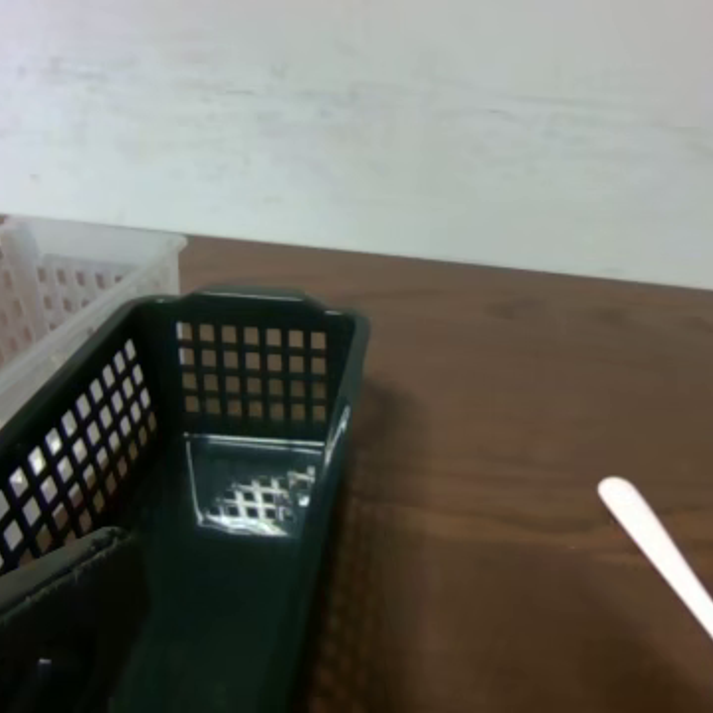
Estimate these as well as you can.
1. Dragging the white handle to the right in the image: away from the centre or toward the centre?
away from the centre
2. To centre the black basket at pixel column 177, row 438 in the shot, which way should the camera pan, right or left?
left
